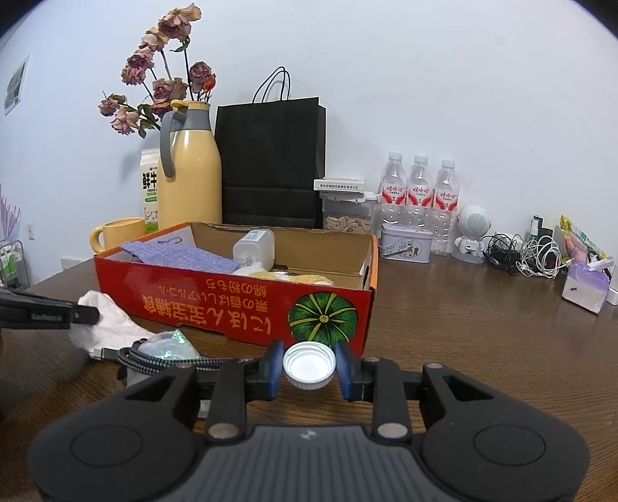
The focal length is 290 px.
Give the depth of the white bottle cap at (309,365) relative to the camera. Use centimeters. 12.1 centimeters.
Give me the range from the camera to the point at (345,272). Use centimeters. 45.4 centimeters.
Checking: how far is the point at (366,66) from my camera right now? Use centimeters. 55.0 centimeters.
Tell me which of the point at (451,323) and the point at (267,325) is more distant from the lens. The point at (451,323).
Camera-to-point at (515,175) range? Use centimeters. 55.6 centimeters.
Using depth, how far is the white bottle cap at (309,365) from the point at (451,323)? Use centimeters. 26.6 centimeters.
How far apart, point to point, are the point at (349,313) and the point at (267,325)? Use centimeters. 7.4 centimeters.
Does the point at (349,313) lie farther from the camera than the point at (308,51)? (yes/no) No.
